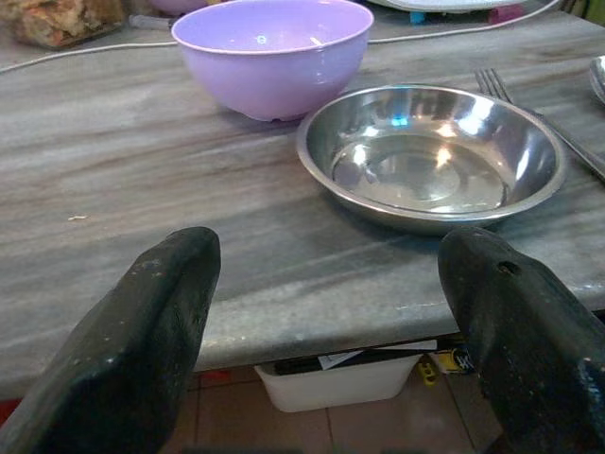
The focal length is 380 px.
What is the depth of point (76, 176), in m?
0.250
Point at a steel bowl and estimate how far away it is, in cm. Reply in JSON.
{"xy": [430, 156], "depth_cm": 24.0}
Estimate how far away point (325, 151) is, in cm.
23.0
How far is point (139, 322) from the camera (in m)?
0.061
